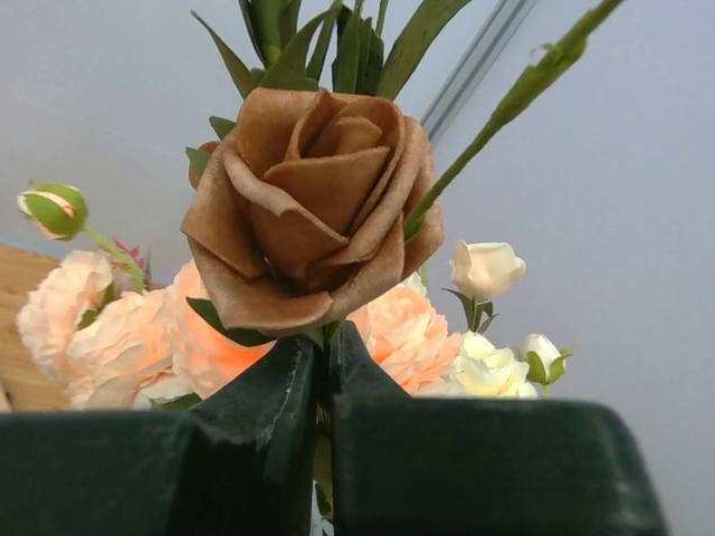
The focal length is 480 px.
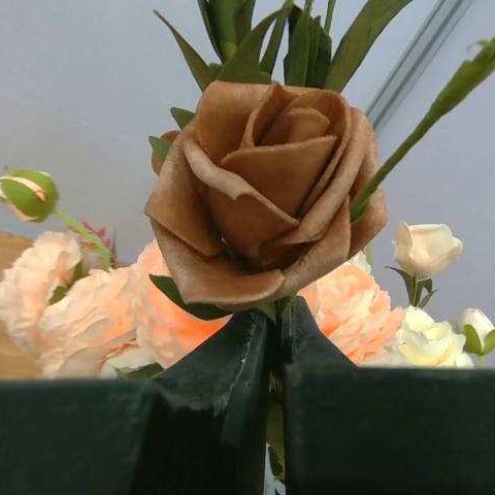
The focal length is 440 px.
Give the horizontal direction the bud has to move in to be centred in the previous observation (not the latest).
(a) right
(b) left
a
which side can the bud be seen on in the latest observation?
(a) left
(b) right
a
